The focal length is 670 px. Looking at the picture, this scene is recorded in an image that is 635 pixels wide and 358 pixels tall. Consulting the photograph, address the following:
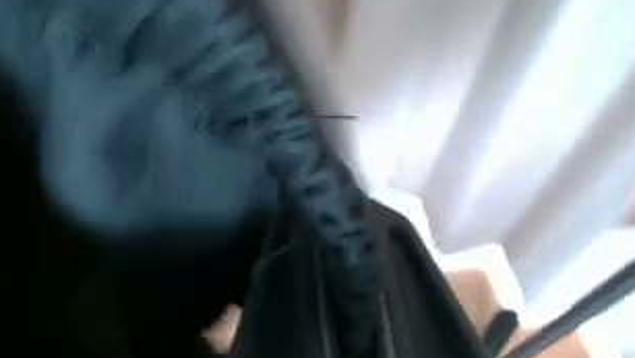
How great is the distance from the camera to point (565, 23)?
2.418 ft

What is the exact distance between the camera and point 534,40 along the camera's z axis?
772 millimetres

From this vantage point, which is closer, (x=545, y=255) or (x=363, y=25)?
(x=363, y=25)

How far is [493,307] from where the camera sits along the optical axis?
1.256 m

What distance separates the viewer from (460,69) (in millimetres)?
937

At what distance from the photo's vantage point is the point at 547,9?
0.740 metres

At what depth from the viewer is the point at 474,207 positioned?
3.594ft

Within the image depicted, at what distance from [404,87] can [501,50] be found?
6.86 inches

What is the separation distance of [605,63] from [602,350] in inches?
26.25

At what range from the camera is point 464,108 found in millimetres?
968

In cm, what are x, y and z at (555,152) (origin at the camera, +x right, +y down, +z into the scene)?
(33.4, -3.5, 96.1)

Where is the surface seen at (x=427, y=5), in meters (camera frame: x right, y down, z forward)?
(0.133, -0.208, 0.844)

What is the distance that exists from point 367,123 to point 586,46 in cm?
35.1

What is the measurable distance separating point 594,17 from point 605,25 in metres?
0.018

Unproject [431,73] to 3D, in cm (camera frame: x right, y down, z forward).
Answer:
(15.9, -14.4, 96.2)

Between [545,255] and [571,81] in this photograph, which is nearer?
[571,81]

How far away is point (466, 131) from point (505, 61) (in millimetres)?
162

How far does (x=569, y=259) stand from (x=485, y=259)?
26.3cm

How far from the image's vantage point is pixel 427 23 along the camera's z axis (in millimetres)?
874

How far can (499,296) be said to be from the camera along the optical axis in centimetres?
126.5
